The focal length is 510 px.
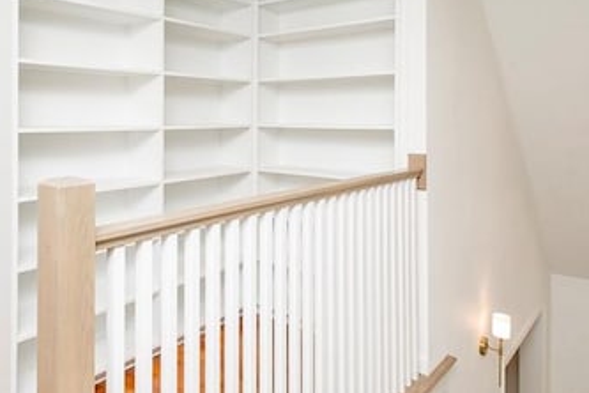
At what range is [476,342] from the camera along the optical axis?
149 inches

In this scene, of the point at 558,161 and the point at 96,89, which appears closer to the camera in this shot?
the point at 96,89

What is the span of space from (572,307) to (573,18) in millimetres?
3307

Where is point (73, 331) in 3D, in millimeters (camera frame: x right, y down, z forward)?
(-484, 295, 1078)

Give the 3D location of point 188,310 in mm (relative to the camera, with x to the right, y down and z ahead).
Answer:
(-303, 313, 1428)

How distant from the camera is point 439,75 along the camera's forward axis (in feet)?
9.72

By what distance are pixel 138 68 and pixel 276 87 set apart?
134cm

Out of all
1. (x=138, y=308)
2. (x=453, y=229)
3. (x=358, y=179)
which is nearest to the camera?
(x=138, y=308)

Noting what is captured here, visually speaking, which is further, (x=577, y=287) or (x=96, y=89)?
(x=577, y=287)

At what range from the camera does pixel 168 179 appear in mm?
2933

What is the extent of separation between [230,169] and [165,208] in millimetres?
562

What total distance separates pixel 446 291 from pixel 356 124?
1.11 meters

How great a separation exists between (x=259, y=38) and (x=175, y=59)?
2.10 ft

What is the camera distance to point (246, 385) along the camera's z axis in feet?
5.58

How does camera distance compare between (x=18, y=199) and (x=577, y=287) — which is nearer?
(x=18, y=199)

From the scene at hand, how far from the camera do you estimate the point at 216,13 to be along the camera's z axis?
3.49 metres

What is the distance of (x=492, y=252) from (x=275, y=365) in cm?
253

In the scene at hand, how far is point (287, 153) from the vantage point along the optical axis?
3848mm

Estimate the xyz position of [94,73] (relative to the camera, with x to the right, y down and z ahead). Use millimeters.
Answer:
(-1120, -685, 2627)

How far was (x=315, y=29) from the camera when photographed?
3.26 meters

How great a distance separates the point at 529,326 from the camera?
506 centimetres

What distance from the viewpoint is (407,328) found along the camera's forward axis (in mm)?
2884

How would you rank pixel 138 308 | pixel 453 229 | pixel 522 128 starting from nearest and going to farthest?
pixel 138 308, pixel 453 229, pixel 522 128
